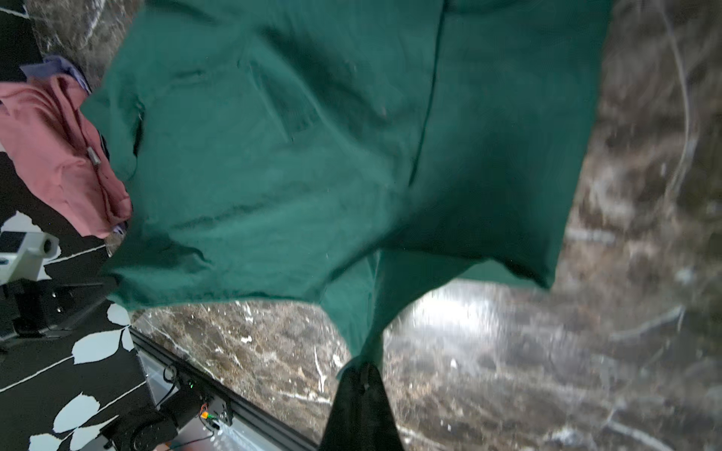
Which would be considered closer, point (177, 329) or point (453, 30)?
point (453, 30)

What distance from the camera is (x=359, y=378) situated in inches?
3.27

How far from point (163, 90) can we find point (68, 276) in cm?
53.6

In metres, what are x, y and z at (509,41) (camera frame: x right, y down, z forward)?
(0.098, -0.113, 0.163)

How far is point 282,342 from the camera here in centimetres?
37.1

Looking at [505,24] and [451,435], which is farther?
[451,435]

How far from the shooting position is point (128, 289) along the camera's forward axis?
380 millimetres

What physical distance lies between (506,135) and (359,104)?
11.3 centimetres

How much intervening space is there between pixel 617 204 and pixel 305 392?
16.07 inches

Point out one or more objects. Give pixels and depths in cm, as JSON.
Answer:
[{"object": "green cloth", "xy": [312, 136], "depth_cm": 24.4}, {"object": "lavender t-shirt", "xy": [59, 67], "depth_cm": 43.0}, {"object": "salmon-pink t-shirt", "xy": [59, 156], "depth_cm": 43.9}]

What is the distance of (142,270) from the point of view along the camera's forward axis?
15.05 inches

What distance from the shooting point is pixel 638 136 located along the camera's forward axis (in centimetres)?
14.8

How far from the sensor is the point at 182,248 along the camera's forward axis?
0.41 metres

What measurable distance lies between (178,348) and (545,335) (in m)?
0.69

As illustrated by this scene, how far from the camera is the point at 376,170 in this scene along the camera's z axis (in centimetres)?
21.3

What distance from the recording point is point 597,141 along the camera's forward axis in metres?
0.16

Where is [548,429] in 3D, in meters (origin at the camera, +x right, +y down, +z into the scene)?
(0.167, 0.163, 0.221)

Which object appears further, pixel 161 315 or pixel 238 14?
pixel 161 315
